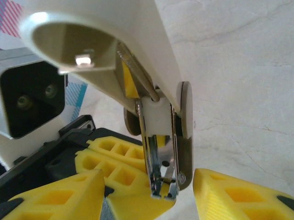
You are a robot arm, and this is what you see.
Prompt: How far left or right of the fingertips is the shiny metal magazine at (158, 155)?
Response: Right: 0.6 centimetres.

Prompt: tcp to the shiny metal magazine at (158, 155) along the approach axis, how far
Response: 0.5 centimetres.

